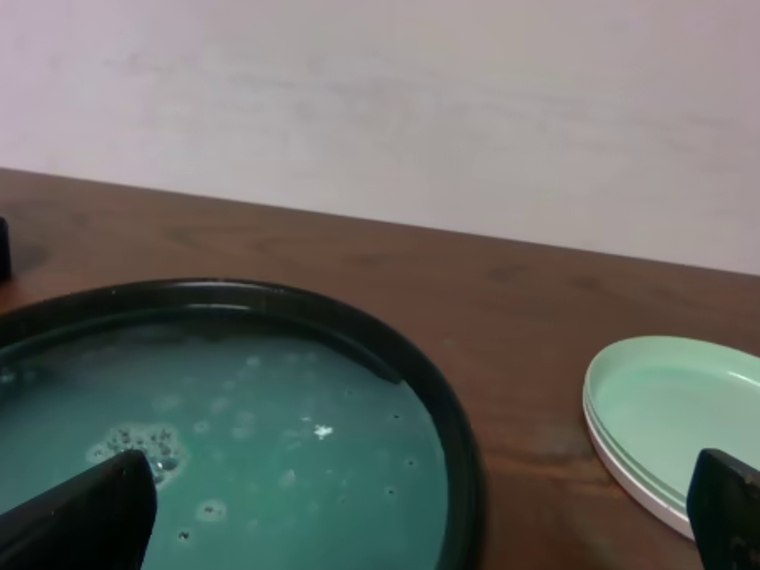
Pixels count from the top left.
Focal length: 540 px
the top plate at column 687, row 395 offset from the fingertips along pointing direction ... 25.3 cm.
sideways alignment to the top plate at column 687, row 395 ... Right: 19.5 cm.
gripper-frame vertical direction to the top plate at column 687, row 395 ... Down.
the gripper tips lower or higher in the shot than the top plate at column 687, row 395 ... Lower.
